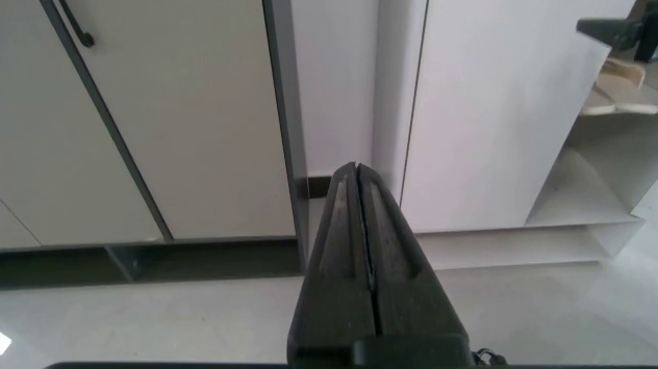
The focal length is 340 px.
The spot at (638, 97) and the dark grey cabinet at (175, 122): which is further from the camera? spot at (638, 97)
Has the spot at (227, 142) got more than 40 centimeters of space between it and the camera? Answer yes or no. Yes.
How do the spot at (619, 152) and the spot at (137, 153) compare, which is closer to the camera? spot at (137, 153)
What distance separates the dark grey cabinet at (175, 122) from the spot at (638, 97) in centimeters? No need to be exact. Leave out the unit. 80
